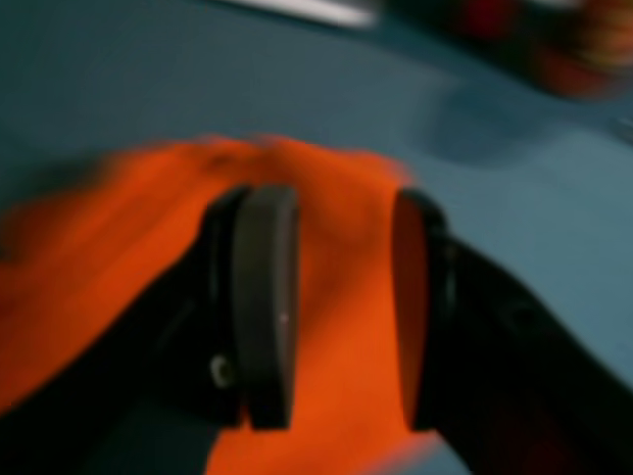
**From the camera's point of view, is point column 64, row 248 more than 60 centimetres away? True or false?**
False.

**Point column 59, row 50 — depth? No need to be exact. Write numbers in words.**
Thirty-eight centimetres.

**Depth of point column 437, row 147 from the viewer? No need to be exact. Write numbers in words.**
Thirty-three centimetres.

